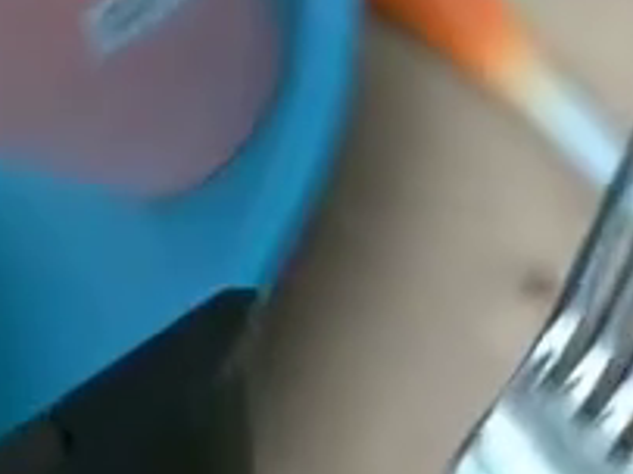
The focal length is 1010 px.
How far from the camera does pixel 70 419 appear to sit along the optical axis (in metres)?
0.074

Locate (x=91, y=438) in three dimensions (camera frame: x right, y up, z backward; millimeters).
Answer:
(-15, -14, -71)

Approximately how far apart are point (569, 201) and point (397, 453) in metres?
0.046

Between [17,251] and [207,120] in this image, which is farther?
[17,251]

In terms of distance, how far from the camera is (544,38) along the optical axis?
0.535 feet

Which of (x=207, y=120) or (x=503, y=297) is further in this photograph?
(x=207, y=120)

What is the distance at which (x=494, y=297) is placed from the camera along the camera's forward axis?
15.4 centimetres

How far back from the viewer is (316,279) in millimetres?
175

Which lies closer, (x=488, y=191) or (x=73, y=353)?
(x=488, y=191)

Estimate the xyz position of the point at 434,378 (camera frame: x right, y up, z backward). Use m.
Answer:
(0.018, -0.021, -0.156)

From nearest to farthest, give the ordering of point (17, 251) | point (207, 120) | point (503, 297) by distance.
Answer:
point (503, 297)
point (207, 120)
point (17, 251)

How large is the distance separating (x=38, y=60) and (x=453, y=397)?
0.082m

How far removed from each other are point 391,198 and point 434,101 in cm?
1.8

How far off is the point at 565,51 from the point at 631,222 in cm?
3.2

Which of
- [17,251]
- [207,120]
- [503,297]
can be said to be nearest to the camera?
[503,297]

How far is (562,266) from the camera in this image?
0.149 m

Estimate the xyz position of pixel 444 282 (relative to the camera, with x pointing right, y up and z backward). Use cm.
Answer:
(2.0, -0.7, -16.0)

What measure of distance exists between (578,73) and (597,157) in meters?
0.015

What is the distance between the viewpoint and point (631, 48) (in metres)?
0.153

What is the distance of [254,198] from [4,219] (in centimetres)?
7.1

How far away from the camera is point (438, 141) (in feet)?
0.555

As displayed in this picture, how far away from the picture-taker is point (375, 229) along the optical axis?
0.171 m

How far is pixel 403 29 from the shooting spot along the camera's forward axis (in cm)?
18.1
